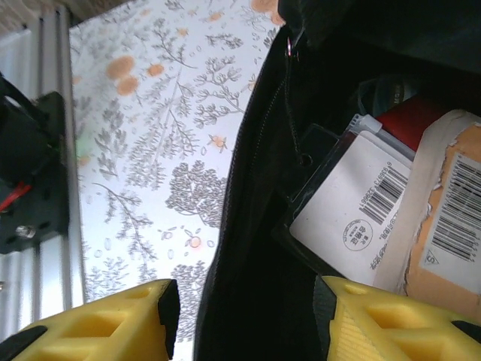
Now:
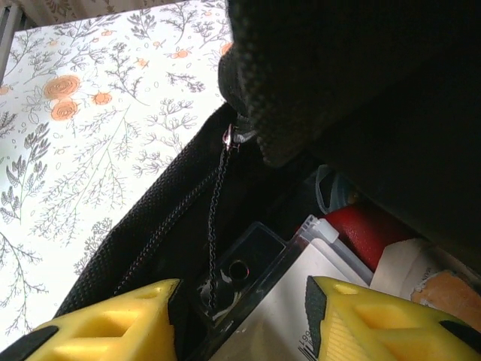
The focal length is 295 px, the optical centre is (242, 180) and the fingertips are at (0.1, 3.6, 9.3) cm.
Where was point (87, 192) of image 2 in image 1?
[162, 147]
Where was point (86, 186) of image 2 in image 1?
[160, 142]
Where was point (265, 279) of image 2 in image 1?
[326, 164]
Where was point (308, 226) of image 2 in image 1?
[355, 122]
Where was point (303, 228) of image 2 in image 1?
[351, 124]
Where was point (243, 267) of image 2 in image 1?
[308, 157]
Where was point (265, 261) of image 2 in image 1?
[324, 151]
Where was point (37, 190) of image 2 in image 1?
[123, 152]
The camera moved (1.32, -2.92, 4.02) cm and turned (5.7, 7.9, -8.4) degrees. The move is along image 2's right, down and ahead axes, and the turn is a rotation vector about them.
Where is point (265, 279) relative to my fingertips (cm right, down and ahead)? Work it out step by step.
In image 1: (326, 164)
Lens distortion: small
Corrected for the turn = (326, 164) rotated by (-5.7, -7.9, 8.4) degrees = (283, 203)
Disparity in y = 203 - 279 = -76 px
Pixels from centre = 203 - 180 = 23 px
Depth = (focal length * move down - pixels from centre * move ahead) / disparity = (295 * (-2.92) - 23 * 4.02) / (-76) = (-861.4 - 92.46) / (-76) = -953.86 / (-76) = 12.6 cm
Right of the camera = (x - centre x) * depth / focal length = (265 - 242) * 12.6 / 295 = 1.0 cm
Down from the camera = (y - centre y) * depth / focal length = (279 - 180) * 12.6 / 295 = 4.2 cm
From the fingertips = (right, down, depth) - fingertips = (1.0, 4.2, 12.6) - (0.1, 3.6, 9.3) = (0.9, 0.6, 3.3) cm
Between the fingers? no
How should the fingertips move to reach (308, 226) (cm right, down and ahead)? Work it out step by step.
In image 1: (355, 122)
Lens distortion: small
Corrected for the turn = (355, 122) rotated by (-5.7, -7.9, 8.4) degrees = (314, 167)
Disparity in y = 167 - 226 = -59 px
Pixels from centre = 167 - 180 = -13 px
Depth = (focal length * move down - pixels from centre * move ahead) / disparity = (295 * (-2.92) - (-13) * 4.02) / (-59) = (-861.4 - (-52.26)) / (-59) = -809.14 / (-59) = 13.7 cm
Right of the camera = (x - centre x) * depth / focal length = (308 - 242) * 13.7 / 295 = 3.1 cm
Down from the camera = (y - centre y) * depth / focal length = (226 - 180) * 13.7 / 295 = 2.1 cm
From the fingertips = (right, down, depth) - fingertips = (3.1, 2.1, 13.7) - (0.1, 3.6, 9.3) = (3.0, -1.5, 4.4) cm
Between the fingers? no
